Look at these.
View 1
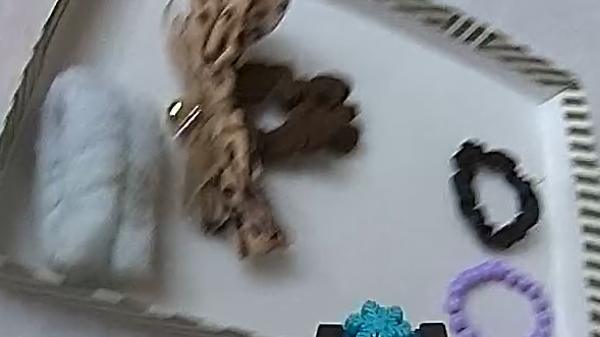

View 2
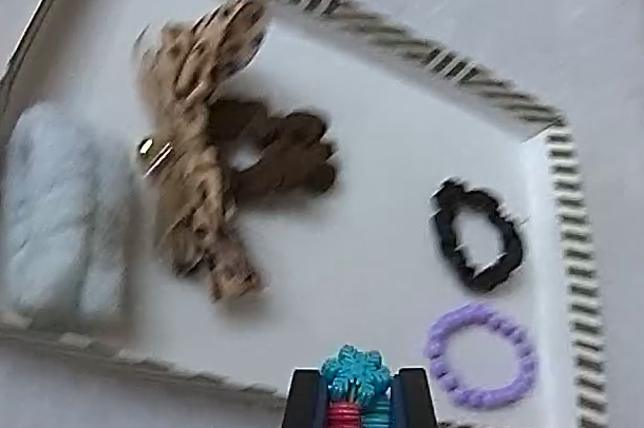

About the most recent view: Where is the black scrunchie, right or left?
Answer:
right
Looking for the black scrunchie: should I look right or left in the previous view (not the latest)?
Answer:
right
